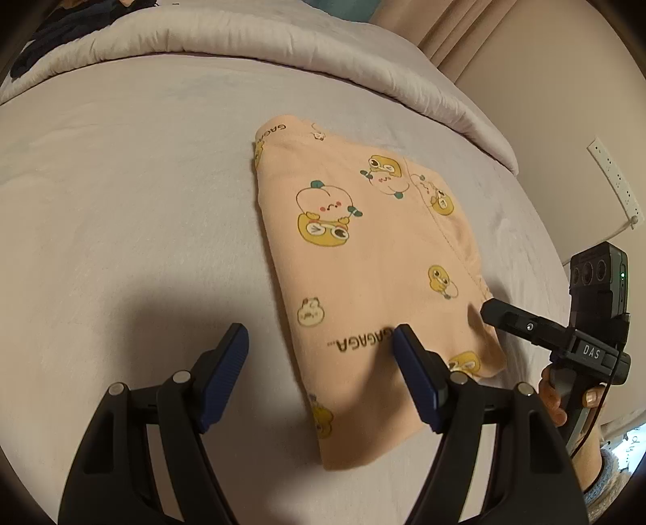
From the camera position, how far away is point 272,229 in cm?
13.6

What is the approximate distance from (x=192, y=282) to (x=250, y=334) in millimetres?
41

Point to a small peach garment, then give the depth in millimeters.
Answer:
(363,250), 138 millimeters

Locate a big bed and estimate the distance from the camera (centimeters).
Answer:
(120, 210), 11.5 centimeters

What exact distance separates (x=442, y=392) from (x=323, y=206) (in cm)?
11.7

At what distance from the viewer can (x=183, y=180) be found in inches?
5.64

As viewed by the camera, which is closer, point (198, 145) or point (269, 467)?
point (269, 467)

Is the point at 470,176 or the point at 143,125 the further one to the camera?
the point at 470,176

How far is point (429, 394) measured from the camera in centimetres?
6.9

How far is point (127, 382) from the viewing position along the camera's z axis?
78 mm

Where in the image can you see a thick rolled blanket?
(250, 36)

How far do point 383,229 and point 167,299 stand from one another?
132mm

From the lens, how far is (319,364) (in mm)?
105

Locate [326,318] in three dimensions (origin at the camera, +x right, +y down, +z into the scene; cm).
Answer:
(0.1, 2.6, 11.2)

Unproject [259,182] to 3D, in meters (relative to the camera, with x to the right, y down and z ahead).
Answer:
(-0.042, -0.052, 0.154)

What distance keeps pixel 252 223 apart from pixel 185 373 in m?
0.101

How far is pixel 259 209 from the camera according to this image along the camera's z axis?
0.156 meters

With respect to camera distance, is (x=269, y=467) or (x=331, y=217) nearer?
(x=269, y=467)

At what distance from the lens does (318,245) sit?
13.1 cm

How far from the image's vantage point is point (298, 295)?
0.389 feet
